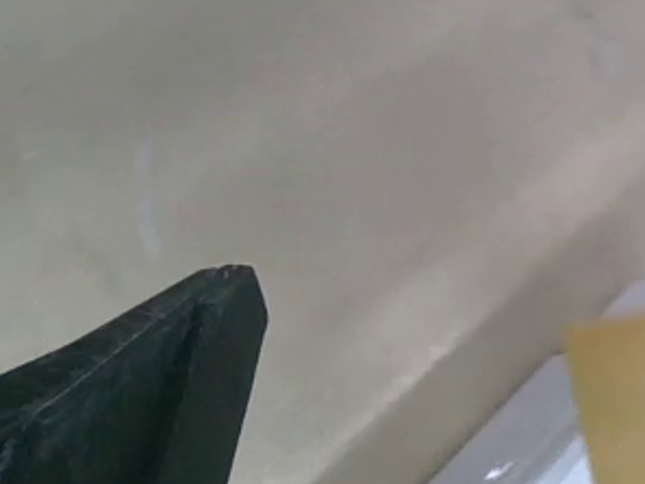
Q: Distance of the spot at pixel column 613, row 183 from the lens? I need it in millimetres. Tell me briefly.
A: Somewhere near 398 mm.
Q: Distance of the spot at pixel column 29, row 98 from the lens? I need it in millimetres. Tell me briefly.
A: Somewhere near 308 mm.
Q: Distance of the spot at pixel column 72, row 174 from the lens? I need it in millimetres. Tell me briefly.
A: Somewhere near 312 mm.
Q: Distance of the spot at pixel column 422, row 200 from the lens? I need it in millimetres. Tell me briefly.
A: Somewhere near 360 mm.
